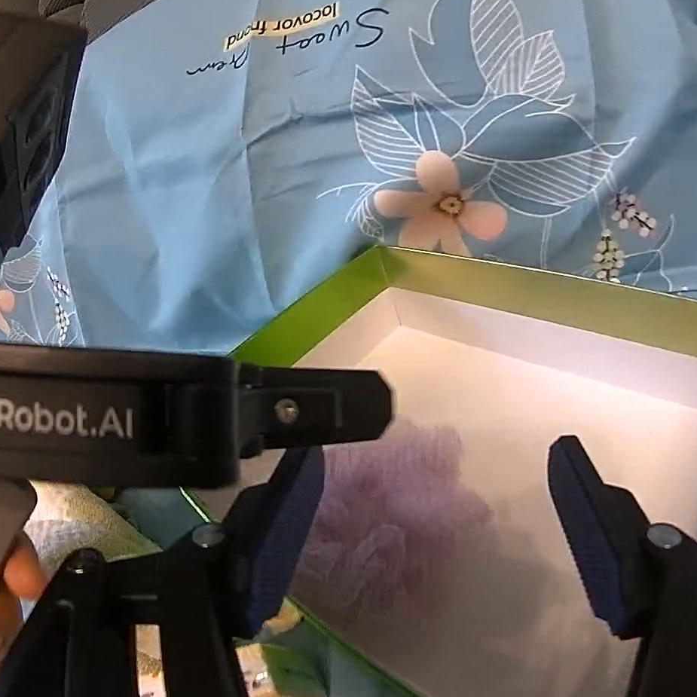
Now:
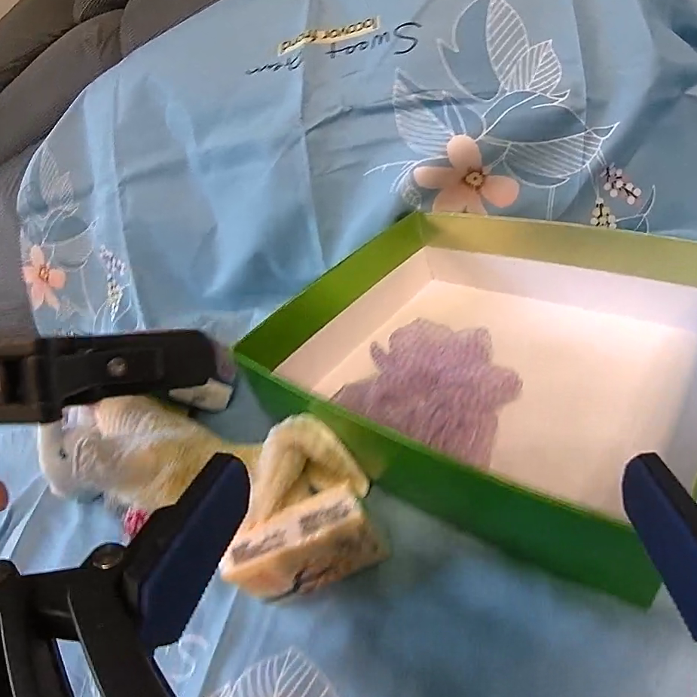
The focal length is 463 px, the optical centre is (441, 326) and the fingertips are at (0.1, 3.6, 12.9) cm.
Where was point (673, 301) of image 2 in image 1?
out of view
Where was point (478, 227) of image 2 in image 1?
[455, 270]
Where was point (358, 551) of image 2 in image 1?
out of view
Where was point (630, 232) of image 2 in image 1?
[652, 290]
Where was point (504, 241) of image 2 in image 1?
[487, 289]
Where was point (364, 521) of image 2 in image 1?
[278, 695]
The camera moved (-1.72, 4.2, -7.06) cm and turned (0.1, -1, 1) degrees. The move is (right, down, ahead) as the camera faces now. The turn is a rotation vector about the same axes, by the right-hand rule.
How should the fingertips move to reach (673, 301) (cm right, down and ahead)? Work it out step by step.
In image 1: out of view, so can't triangulate
Depth by eye ≈ 28.5 cm
Right of the camera ≈ 15.7 cm
Down from the camera ≈ -1.7 cm
Offset = (right, down, depth) - fingertips = (15.7, -1.7, 28.5) - (0.1, 3.6, 12.9) = (15.6, -5.3, 15.6) cm
Between the fingers? no
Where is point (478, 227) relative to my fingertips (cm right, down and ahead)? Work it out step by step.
In image 1: (455, 270)
Lens distortion: small
Corrected for the turn = (455, 270) rotated by (-0.1, 1, -1) degrees = (462, 270)
Shift in y = 270 - 227 = 43 px
Pixels from centre = 270 - 326 = -56 px
Depth = (focal length * move down - pixels from centre * move ahead) / shift = (463 * 4.2 - (-56) * (-7.06)) / 43 = (1944.6 - 395.36) / 43 = 1549.24 / 43 = 36.0 cm
Right of the camera ≈ 2.9 cm
Down from the camera ≈ -7.8 cm
Offset = (right, down, depth) - fingertips = (2.9, -7.8, 36.0) - (0.1, 3.6, 12.9) = (2.8, -11.4, 23.1) cm
Between the fingers? no
